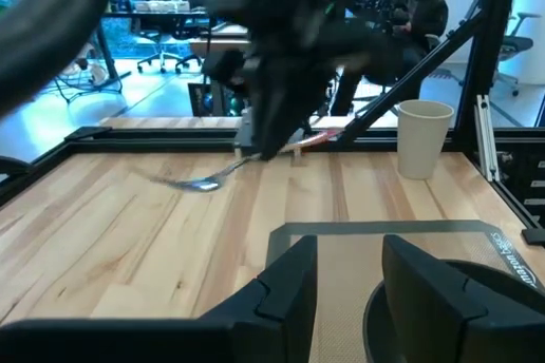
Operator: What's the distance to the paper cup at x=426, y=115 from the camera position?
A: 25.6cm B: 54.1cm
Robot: B
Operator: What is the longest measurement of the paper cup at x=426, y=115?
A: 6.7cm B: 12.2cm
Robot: B
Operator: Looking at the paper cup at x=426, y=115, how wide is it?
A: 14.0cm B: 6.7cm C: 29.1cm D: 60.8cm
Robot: B
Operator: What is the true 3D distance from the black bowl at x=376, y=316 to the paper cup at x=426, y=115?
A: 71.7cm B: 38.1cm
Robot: B
